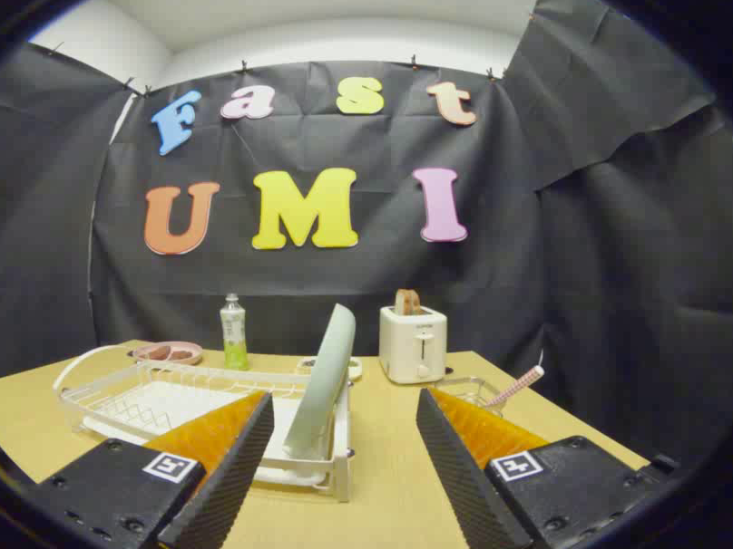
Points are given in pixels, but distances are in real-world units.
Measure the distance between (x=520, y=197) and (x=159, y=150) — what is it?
143.4 centimetres

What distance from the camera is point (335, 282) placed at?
2.982 feet

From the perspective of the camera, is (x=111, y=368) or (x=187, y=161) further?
(x=187, y=161)

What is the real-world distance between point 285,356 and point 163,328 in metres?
0.47

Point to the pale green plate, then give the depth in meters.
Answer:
[324, 382], 0.223 meters

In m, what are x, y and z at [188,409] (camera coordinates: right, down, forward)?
(-0.274, 0.242, 0.343)

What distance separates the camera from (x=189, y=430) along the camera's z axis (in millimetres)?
85

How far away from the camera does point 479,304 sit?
95.8 centimetres

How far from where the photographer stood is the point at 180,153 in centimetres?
85.8

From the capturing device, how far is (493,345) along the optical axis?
0.95 meters

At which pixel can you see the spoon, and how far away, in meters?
(517, 385), 0.258 meters

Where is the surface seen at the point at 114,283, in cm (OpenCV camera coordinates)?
(-94.7, 2.9, 79.6)

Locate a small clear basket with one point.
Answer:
(472,391)

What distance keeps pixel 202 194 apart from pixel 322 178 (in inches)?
16.85

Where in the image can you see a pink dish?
(175,354)

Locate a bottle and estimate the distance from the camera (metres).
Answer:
[233, 332], 0.632 metres

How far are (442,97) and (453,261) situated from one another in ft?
2.57

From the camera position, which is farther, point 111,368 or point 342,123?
point 342,123

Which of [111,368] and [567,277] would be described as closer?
[111,368]

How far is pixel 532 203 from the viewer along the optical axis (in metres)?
0.97

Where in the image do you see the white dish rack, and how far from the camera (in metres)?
[186, 400], 0.374 metres

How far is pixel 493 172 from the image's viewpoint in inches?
38.35

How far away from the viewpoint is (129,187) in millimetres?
819
